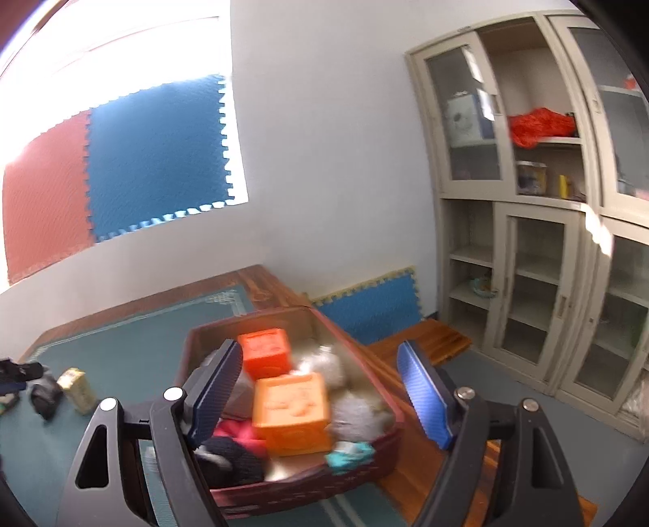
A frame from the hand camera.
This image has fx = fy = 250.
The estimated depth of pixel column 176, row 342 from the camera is 39.7 cm.
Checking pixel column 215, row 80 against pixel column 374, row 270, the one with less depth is pixel column 215, row 80.
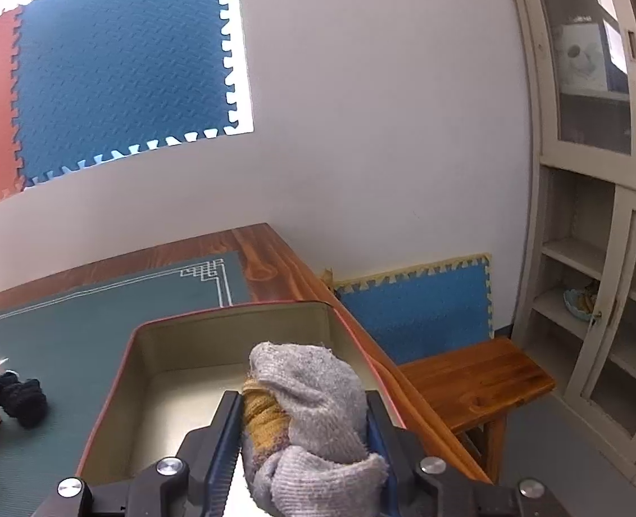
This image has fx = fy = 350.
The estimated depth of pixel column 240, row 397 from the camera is 10.4 cm.
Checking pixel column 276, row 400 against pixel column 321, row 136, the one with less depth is pixel column 276, row 400.
